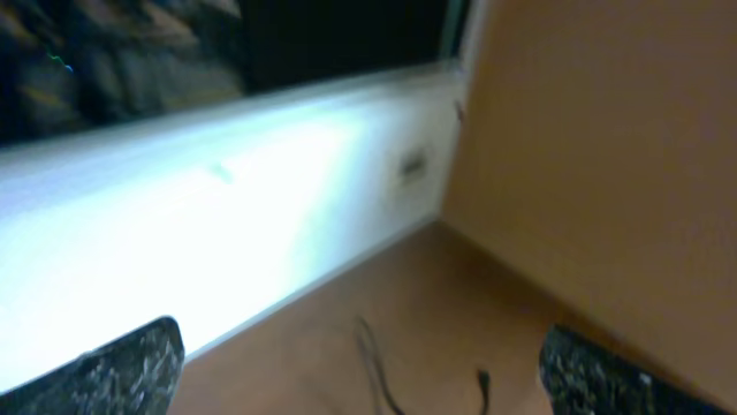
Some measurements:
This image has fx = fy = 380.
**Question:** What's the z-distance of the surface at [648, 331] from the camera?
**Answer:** 694 millimeters

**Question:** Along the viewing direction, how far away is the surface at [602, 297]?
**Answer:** 735 millimeters

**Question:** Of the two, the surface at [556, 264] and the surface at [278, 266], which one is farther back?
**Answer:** The surface at [556, 264]

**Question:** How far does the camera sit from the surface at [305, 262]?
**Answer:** 685 millimeters

